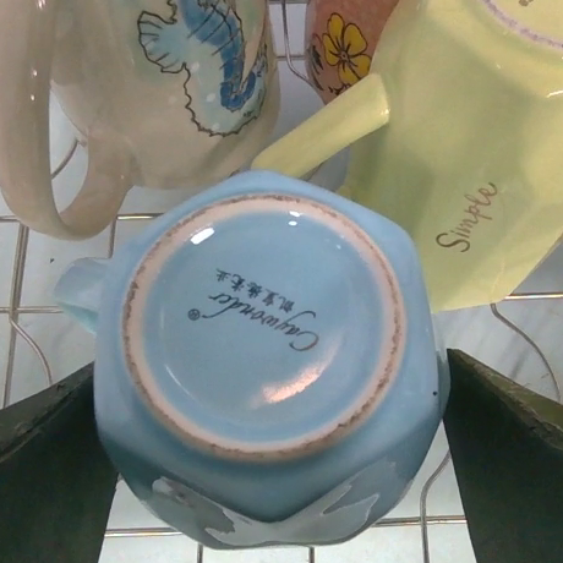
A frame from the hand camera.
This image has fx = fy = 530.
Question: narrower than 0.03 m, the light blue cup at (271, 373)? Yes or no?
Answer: No

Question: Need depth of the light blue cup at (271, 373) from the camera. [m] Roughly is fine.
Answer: About 0.09 m from the camera.

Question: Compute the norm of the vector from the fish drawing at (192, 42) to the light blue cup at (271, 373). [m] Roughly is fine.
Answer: Roughly 0.12 m.

